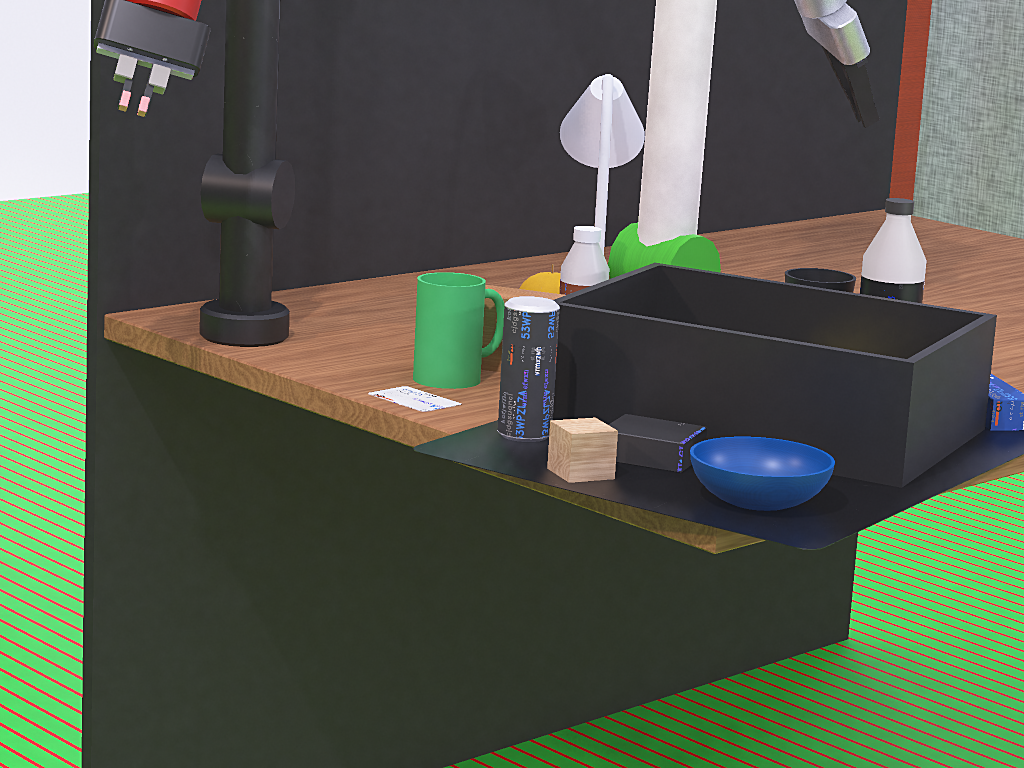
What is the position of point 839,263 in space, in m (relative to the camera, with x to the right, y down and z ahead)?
(0.442, -0.163, 3.360)

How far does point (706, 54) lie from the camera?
268.0cm

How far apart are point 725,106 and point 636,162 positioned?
7.35 inches

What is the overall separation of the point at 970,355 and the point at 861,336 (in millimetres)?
154

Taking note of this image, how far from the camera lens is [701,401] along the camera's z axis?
7.868 feet

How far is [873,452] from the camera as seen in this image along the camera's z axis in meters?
2.326

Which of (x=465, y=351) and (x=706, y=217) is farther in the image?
(x=706, y=217)

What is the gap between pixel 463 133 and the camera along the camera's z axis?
10.358 ft

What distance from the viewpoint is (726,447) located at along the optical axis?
2.295 meters

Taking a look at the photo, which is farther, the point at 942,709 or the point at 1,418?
the point at 1,418

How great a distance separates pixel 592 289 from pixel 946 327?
0.362 meters

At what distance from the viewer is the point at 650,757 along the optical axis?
346.0cm

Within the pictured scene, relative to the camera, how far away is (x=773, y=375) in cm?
235.8

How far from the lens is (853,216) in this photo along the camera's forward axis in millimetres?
3720

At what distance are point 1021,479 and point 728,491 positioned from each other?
9.385 ft

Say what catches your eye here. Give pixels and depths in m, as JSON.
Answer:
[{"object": "mug", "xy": [452, 329], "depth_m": 2.573}, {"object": "can", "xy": [528, 368], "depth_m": 2.380}]

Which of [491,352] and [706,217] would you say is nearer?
[491,352]

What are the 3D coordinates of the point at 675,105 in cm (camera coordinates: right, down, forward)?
(17.6, -30.0, 268.2)
